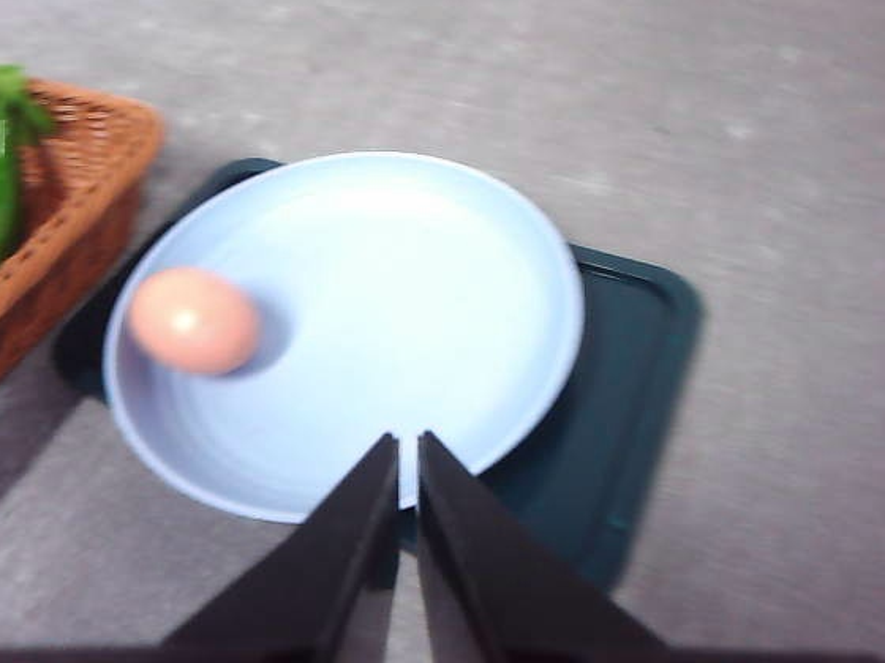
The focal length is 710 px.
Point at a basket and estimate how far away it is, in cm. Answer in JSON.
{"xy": [109, 172], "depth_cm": 32.8}
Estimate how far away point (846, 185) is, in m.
0.357
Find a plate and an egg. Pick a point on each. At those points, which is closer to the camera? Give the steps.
Plate: at (414, 291), depth: about 33.1 cm
Egg: at (193, 319), depth: about 29.1 cm
Compare the depths: 29.1 < 33.1
Closer: egg
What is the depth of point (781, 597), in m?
0.239
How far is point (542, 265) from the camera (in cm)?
31.1
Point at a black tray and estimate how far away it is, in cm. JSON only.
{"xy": [576, 480], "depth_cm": 26.9}
